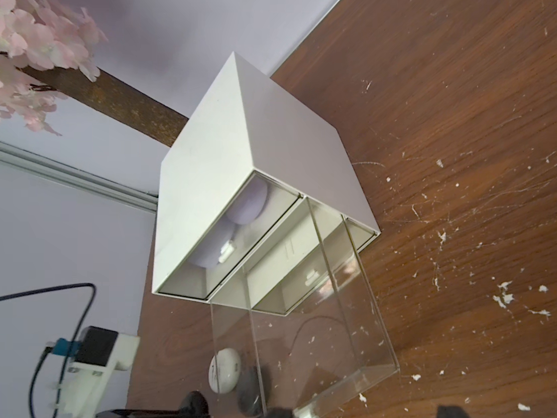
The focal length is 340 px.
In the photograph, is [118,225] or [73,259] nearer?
[73,259]

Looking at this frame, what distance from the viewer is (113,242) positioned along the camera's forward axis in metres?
0.903

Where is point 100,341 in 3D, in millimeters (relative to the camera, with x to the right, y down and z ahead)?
(-163, 118, 352)

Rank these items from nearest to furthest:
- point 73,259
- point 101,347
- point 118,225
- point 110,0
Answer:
point 101,347 → point 110,0 → point 73,259 → point 118,225

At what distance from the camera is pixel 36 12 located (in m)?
0.467

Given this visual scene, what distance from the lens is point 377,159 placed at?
1.178 feet

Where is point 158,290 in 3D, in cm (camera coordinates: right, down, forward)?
(-10.1, 6.8, 32.0)

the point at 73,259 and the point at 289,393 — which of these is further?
the point at 73,259

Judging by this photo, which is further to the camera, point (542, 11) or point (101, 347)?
point (101, 347)

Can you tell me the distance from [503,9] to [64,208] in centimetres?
91.7

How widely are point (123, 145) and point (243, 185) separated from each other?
2.251 feet

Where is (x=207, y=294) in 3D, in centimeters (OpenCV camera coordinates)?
(-6.3, 7.7, 33.7)

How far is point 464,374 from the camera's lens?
21.4 centimetres

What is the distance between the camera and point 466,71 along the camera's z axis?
301 mm

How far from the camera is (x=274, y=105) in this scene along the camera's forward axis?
13.87 inches

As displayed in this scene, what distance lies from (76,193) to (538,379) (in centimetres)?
97.5

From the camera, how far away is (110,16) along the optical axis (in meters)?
0.621

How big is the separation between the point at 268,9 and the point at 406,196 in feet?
1.358

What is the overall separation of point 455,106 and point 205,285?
0.282m

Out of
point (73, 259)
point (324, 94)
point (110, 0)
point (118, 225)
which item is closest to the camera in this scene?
point (324, 94)

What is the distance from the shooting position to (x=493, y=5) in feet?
0.984

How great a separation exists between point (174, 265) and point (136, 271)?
645 mm

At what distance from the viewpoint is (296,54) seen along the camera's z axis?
1.979 feet
